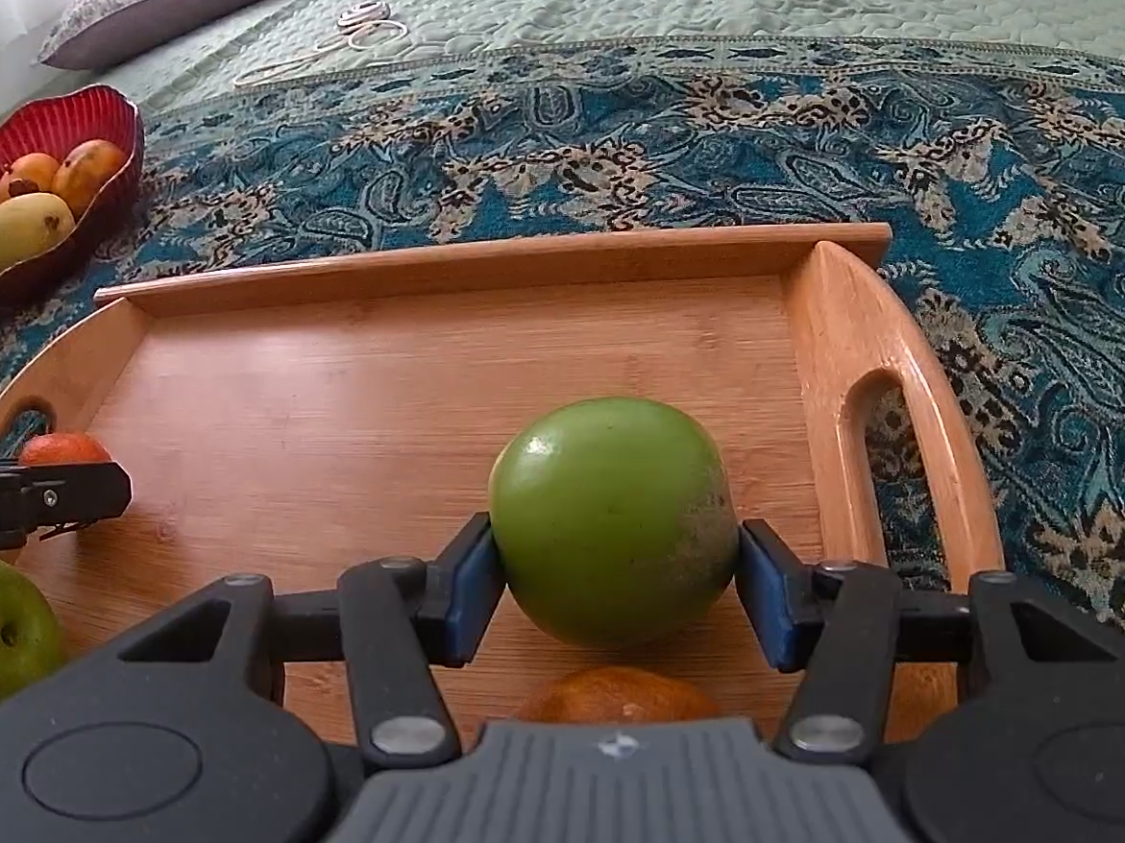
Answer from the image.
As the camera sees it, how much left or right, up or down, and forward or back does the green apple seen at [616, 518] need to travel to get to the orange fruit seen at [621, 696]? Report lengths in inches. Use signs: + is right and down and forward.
[+0.0, +1.3, +0.0]
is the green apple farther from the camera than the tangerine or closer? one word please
closer
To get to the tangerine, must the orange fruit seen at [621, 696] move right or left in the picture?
left
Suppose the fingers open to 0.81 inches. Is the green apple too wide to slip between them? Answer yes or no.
Yes.
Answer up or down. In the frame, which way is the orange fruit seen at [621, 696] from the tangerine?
down
